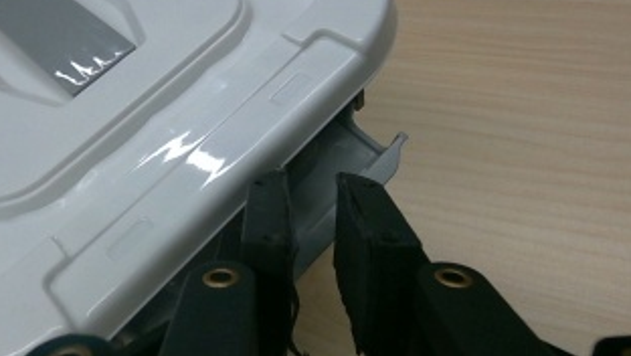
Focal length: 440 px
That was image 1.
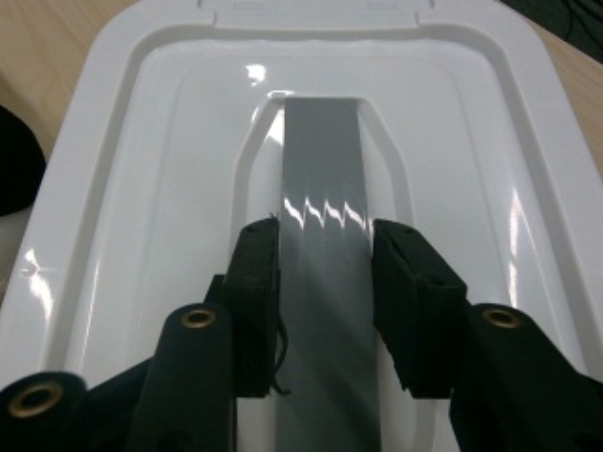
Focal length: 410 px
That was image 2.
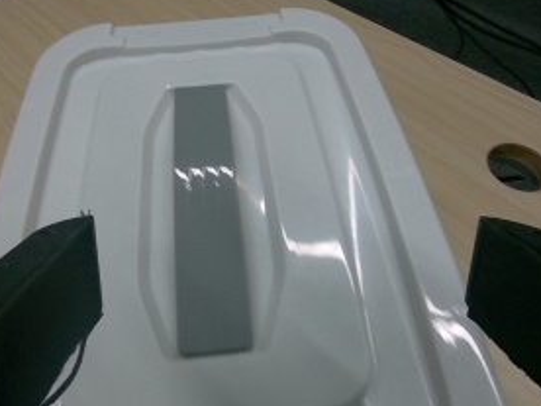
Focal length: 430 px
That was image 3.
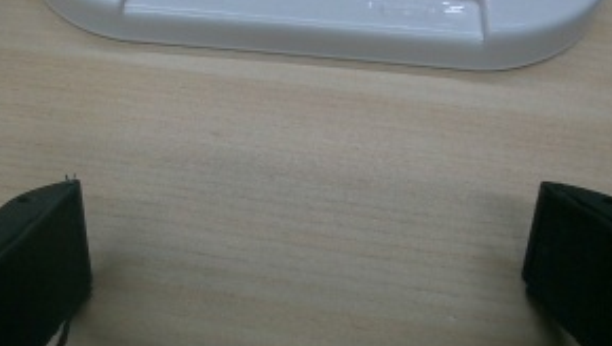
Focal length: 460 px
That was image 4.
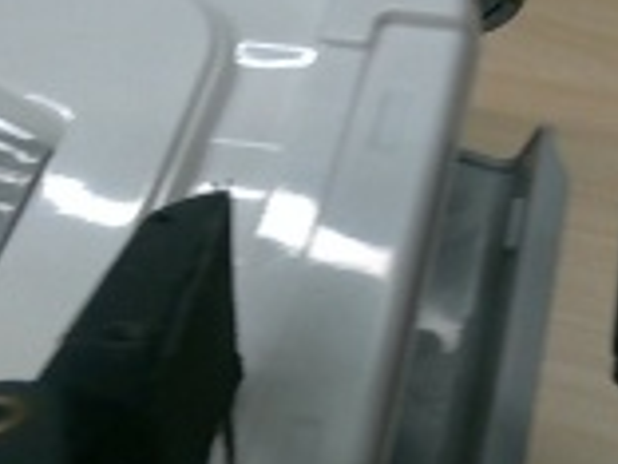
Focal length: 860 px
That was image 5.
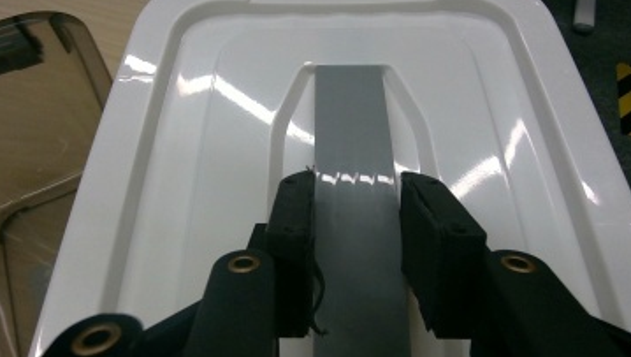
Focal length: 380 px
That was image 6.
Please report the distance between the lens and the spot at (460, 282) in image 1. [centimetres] 7.4 cm.
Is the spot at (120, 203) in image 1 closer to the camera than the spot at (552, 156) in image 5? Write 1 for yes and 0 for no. 1
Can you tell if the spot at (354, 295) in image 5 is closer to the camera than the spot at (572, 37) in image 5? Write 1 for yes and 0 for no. 1
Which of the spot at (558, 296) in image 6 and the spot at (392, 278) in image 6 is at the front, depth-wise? The spot at (558, 296) in image 6.
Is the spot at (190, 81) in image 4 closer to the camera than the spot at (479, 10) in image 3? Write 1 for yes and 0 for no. 1
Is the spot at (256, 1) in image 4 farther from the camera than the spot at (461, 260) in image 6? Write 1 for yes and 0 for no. 1
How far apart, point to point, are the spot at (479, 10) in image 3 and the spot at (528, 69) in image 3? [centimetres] 33.4 cm.
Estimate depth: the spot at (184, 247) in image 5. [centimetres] 8.9 cm.
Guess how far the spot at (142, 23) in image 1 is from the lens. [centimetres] 17.3 cm.
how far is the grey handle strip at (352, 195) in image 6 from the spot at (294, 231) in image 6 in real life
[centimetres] 4.6 cm.
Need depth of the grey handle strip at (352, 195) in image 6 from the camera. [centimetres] 12.0 cm.
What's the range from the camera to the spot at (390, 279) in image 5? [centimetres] 13.5 cm.
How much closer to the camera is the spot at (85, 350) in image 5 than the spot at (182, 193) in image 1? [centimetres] 2.2 cm.
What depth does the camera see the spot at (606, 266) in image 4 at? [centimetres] 7.2 cm.
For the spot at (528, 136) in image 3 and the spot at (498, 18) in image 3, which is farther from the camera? The spot at (498, 18) in image 3.
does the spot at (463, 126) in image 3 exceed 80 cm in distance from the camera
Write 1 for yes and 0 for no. 0
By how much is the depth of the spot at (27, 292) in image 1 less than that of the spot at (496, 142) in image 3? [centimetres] 28.5 cm.
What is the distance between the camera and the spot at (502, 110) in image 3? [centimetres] 38.8 cm.
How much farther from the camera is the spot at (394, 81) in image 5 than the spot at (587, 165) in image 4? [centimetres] 4.9 cm.
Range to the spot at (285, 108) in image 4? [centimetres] 11.8 cm.
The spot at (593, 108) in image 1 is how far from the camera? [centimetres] 25.4 cm.
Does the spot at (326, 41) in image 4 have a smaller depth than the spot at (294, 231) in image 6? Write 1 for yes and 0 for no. 0
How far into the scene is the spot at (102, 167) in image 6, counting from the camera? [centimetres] 14.6 cm.
